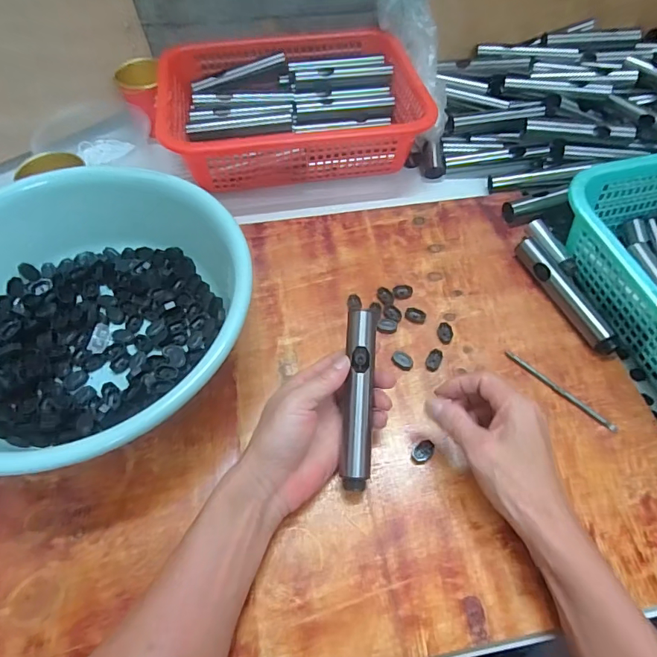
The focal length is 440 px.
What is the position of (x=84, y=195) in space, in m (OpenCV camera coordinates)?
(-0.244, -0.133, 0.445)

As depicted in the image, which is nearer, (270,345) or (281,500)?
(281,500)

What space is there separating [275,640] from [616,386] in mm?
383

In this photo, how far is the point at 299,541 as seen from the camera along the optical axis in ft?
1.190

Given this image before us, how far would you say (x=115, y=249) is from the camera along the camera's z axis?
499 mm

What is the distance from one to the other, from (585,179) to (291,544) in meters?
0.464

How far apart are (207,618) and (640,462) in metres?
0.381

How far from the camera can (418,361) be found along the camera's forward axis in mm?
450

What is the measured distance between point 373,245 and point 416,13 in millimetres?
348

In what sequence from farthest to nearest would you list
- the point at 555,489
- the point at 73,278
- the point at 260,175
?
the point at 260,175, the point at 73,278, the point at 555,489

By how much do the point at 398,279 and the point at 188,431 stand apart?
275 millimetres

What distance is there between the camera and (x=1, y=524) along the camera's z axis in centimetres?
36.0

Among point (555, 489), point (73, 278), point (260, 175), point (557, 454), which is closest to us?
point (555, 489)

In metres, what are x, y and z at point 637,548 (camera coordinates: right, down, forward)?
(0.251, 0.179, 0.362)

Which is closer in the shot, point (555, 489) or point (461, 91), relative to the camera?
point (555, 489)

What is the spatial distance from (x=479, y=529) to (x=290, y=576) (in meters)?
0.159

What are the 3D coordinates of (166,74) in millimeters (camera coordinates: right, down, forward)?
(-212, -332, 582)

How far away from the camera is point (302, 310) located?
482mm

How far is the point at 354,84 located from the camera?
63.5 centimetres

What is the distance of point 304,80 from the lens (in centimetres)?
61.7

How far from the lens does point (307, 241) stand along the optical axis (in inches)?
21.01

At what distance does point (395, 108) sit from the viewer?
2.040 ft

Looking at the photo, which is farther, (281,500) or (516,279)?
(516,279)
